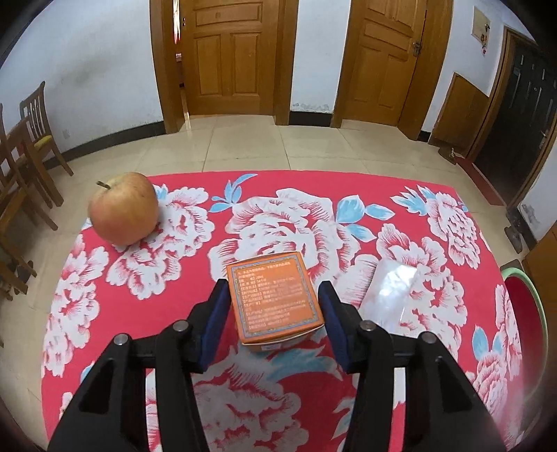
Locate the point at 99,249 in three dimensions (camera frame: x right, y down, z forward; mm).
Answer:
(-187, 20, 169)

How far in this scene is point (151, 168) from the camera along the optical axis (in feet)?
3.821

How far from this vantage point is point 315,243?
0.187 meters

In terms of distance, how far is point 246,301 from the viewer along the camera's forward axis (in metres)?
0.107

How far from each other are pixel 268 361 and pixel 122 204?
6.34 inches

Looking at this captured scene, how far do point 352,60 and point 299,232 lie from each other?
5.412 ft

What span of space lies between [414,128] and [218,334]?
7.623 ft

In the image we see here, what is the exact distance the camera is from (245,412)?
0.100m

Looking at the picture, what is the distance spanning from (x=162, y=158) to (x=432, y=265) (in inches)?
59.28

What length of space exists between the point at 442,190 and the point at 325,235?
0.241 metres

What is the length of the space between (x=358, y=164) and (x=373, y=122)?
94.6 centimetres

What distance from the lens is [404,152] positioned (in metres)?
1.474

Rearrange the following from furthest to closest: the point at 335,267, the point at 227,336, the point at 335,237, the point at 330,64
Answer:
the point at 330,64, the point at 335,237, the point at 335,267, the point at 227,336

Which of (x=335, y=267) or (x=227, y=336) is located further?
(x=335, y=267)

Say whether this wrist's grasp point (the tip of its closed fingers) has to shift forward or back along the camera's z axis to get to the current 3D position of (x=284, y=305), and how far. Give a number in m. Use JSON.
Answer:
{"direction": "back", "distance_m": 0.024}

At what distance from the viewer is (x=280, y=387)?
4.47 inches

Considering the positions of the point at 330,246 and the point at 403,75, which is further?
the point at 403,75

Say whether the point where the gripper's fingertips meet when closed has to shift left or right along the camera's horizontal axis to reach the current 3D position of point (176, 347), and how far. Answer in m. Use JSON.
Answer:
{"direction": "left", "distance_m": 0.036}

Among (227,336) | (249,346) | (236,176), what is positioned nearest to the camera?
(249,346)

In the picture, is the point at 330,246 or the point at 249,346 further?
the point at 330,246

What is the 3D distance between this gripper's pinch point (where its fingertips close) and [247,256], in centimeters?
5.4

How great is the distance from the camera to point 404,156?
1.428m

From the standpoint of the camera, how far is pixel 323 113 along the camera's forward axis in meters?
1.495

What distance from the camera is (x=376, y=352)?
0.198ft

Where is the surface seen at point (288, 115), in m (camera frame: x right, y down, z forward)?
(0.097, -0.886, 1.490)

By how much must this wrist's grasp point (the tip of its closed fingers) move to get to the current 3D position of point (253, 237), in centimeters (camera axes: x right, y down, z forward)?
(-1.9, -2.8, 5.9)

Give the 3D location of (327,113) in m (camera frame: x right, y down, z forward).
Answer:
(0.411, -0.933, 1.495)
